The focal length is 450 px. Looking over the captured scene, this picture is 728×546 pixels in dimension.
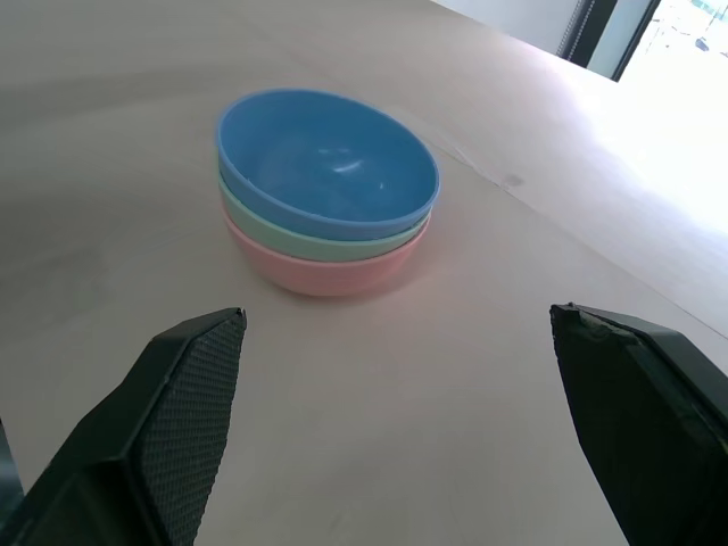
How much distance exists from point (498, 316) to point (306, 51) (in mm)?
433

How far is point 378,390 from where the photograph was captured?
0.791 ft

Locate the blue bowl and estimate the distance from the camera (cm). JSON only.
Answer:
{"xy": [329, 158], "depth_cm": 30.9}

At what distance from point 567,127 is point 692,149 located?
15.3 cm

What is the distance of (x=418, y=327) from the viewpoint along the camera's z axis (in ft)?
0.91

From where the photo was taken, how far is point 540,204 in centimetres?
39.5

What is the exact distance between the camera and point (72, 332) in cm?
23.8

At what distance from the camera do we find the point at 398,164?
29.8 centimetres

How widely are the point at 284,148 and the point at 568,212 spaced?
0.834ft

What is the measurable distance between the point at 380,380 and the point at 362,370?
1.2cm

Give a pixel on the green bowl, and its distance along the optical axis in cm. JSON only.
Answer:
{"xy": [307, 238], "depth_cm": 22.0}

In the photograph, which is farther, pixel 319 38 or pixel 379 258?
pixel 319 38

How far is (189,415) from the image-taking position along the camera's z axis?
7.1cm

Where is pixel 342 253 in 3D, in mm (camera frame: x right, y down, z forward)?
(-9, -11, 227)

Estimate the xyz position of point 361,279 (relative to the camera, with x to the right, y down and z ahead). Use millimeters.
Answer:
(1, 3, 250)

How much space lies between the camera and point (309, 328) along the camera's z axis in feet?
0.86

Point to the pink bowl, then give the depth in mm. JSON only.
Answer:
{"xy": [324, 270], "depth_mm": 236}

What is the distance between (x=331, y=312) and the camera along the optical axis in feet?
0.90

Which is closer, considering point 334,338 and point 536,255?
point 334,338

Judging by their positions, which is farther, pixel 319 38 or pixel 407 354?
pixel 319 38
